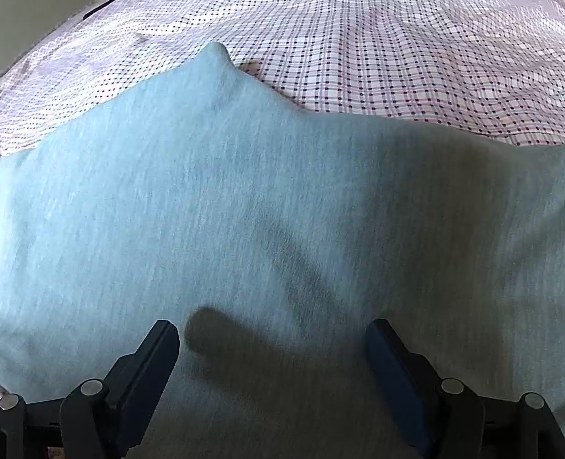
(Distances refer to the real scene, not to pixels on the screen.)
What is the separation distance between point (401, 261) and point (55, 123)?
11.13 inches

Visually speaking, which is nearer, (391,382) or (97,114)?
(391,382)

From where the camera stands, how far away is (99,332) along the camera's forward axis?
127 millimetres

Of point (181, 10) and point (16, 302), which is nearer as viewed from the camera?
point (16, 302)

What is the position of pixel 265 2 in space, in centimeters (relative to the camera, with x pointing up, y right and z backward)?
(23.5, -1.5, -25.9)

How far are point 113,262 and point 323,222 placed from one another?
4.08 inches

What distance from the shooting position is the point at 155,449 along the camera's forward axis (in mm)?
98

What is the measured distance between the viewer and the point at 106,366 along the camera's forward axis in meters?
0.12

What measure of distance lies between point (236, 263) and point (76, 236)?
10.1 cm

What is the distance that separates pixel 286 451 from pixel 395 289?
7.4cm

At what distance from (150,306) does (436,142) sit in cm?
14.7

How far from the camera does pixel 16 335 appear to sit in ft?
0.44

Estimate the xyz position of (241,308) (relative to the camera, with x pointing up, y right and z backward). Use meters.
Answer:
(-0.032, -0.016, -0.121)

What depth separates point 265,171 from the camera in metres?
0.14

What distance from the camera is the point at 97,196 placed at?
0.15 m

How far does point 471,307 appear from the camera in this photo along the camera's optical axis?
0.10 metres

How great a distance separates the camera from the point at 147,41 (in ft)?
0.83

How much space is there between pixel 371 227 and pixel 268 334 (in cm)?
5.9

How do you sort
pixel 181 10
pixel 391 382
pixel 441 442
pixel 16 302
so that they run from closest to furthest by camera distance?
pixel 441 442 < pixel 391 382 < pixel 16 302 < pixel 181 10

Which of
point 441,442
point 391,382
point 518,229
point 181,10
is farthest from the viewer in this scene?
point 181,10

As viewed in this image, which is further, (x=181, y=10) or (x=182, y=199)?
(x=181, y=10)

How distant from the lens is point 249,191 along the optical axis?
0.14m

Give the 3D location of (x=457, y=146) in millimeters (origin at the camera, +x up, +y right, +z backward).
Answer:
(38, 79, -122)
